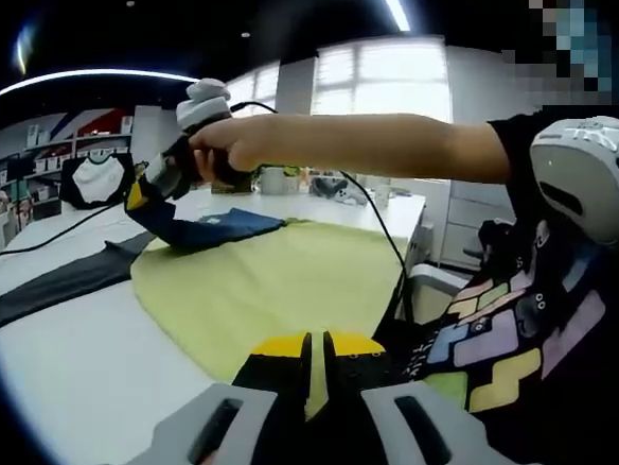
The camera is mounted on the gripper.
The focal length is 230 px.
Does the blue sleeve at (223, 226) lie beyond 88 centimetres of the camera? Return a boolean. False
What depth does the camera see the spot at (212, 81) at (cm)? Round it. 22 centimetres
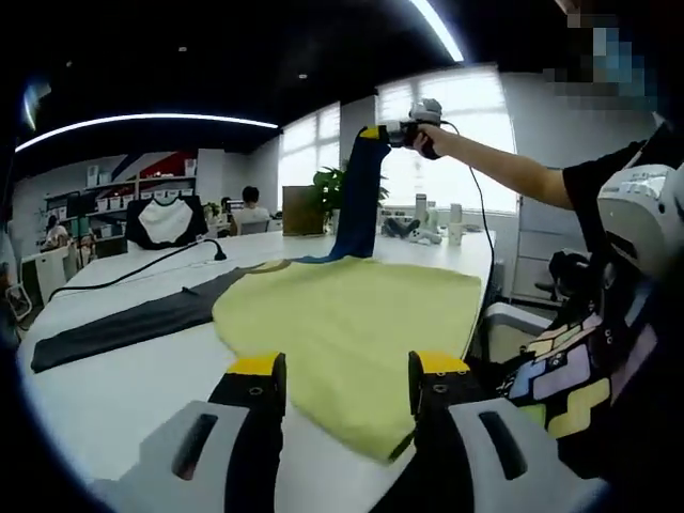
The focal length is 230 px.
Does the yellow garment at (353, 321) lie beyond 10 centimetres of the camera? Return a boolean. True
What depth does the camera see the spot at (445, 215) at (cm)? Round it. 226 centimetres
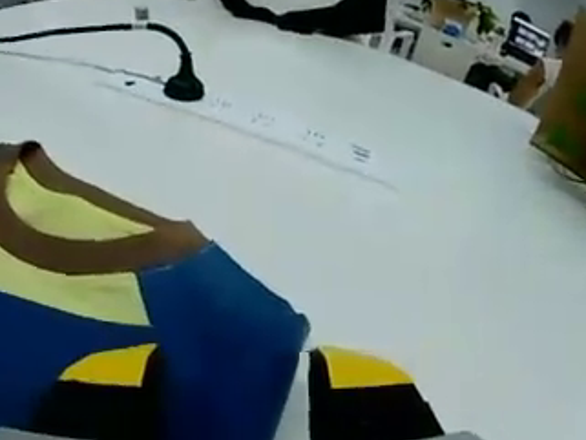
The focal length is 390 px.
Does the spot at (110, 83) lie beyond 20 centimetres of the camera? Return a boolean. True
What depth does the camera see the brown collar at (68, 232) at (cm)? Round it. 16 centimetres
